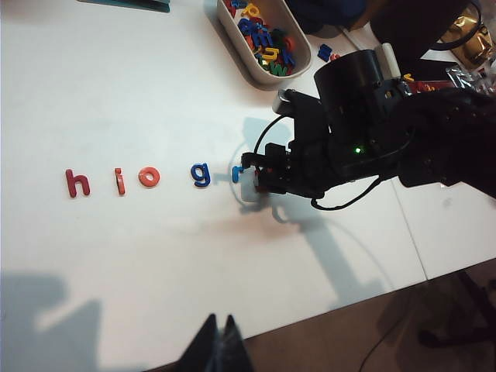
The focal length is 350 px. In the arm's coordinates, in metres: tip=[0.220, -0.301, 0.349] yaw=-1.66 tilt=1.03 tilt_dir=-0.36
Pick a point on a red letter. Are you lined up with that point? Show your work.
Red letter: at (147, 170)
Going straight down, the gripper lands at: (111, 353)
Gap right in the image ≈ 0.000 m
Gap up in the image ≈ 0.203 m
Image right, in the arm's axes = (cos(yaw), sin(yaw)) = (cos(-1.66), sin(-1.66)) = (-0.089, -0.996)
Image up, in the arm's axes = (-sin(yaw), cos(yaw)) = (0.996, -0.089)
Move = gap right × image right + gap up × image up = 0.000 × (-0.089, -0.996) + 0.203 × (0.996, -0.089) = (0.202, -0.018) m
Target = tip + move = (0.220, -0.301) + (0.202, -0.018) = (0.422, -0.319) m
Length of the move = √(0.202² + (-0.018)²) = 0.203 m
Lined up (within 0.02 m)? 0.203 ≥ 0.02, so no
